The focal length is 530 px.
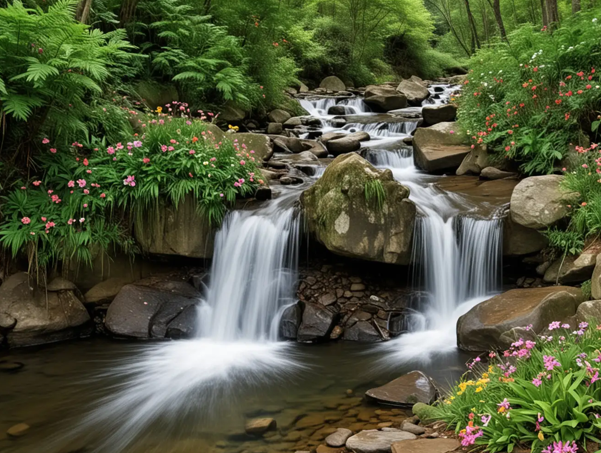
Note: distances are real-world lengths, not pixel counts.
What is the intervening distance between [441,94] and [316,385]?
15.3 m

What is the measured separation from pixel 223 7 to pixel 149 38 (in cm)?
233

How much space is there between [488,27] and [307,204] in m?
27.6

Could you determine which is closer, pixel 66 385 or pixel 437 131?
pixel 66 385

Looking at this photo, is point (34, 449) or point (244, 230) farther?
point (244, 230)

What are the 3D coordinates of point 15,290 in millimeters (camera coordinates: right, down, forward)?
(-3239, 724, 6194)

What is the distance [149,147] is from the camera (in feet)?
22.3

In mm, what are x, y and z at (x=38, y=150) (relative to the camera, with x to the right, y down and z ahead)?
(-3132, -911, 6476)

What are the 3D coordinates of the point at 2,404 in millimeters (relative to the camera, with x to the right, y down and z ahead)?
(-2651, 1587, 4865)

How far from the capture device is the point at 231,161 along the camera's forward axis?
23.2ft

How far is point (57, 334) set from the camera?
20.6 feet

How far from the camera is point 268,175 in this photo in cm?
850

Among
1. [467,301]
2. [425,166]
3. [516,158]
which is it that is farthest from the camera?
[425,166]

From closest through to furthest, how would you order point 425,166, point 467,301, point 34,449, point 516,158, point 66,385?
point 34,449 → point 66,385 → point 467,301 → point 516,158 → point 425,166

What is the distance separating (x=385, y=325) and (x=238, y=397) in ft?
6.63

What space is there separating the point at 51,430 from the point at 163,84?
23.5 feet

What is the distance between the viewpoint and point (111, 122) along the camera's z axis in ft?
23.2

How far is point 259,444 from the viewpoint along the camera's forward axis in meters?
4.08

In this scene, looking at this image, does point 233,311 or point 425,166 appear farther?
point 425,166

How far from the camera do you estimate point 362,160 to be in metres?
6.41

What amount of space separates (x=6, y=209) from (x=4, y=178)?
377 millimetres

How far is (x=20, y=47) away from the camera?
568 centimetres

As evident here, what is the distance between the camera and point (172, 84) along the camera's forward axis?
1011cm
